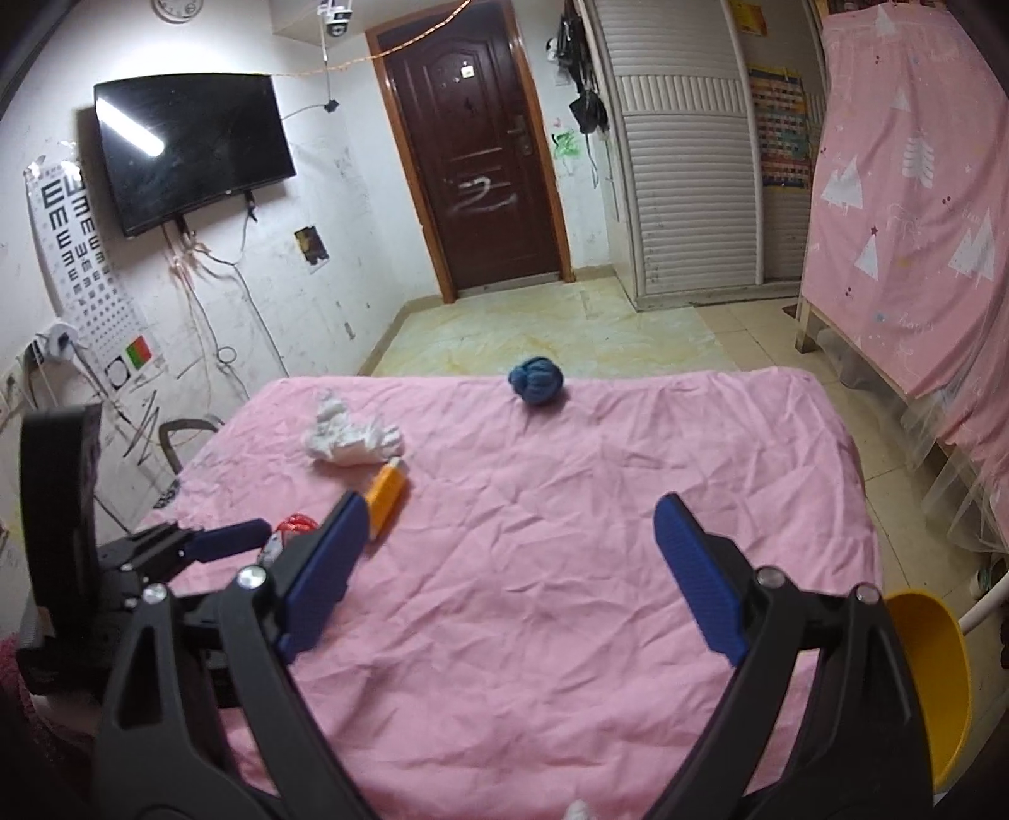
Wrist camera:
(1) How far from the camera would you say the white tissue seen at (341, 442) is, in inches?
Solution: 10.1 in.
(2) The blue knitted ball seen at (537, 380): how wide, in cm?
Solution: 3.4 cm.
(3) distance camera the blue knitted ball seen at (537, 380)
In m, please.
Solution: 0.269 m.
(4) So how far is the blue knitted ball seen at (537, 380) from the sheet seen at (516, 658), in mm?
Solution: 180 mm.
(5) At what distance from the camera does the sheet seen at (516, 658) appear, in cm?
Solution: 14.1 cm.
